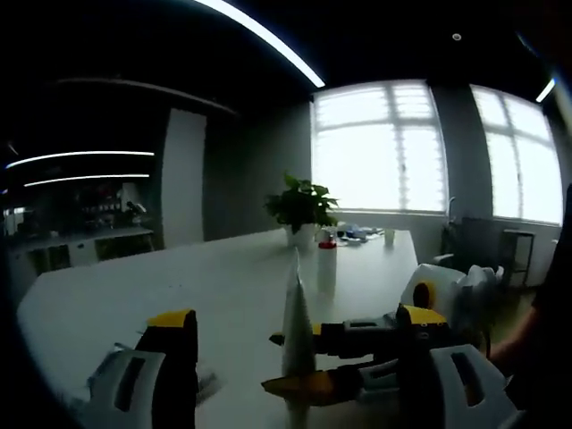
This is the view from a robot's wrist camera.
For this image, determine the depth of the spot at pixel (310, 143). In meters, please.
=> About 2.393 m
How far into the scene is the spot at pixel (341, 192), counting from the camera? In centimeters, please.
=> About 232.1 cm
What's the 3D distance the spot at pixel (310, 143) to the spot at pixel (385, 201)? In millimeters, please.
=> About 1242 mm
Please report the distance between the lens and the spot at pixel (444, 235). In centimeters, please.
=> About 161.3 cm
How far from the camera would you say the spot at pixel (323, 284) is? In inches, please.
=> About 17.4 in
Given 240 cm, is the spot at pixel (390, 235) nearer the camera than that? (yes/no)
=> Yes
